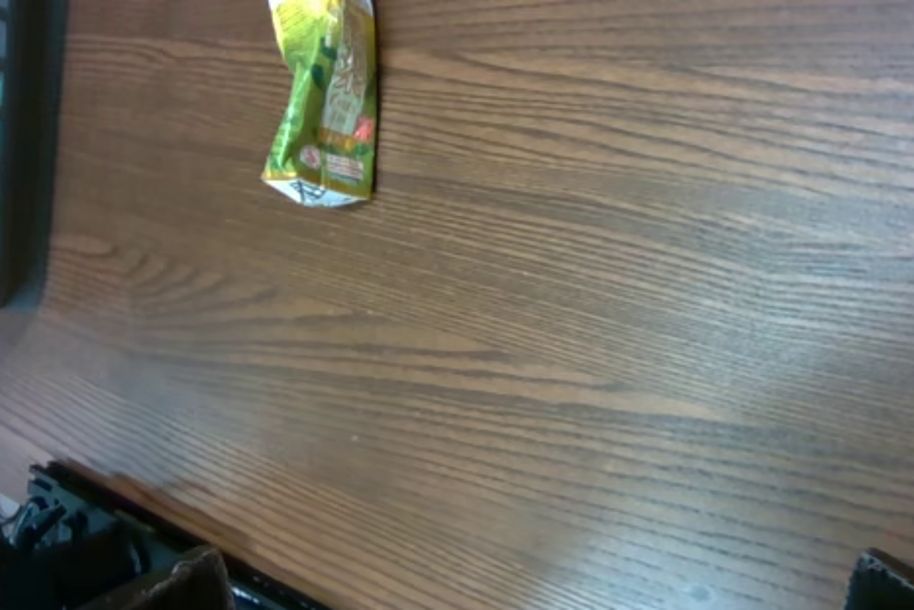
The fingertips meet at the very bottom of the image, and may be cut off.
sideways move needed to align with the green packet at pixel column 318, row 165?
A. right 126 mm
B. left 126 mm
B.
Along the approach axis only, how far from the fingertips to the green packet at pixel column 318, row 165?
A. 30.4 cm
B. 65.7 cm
A.
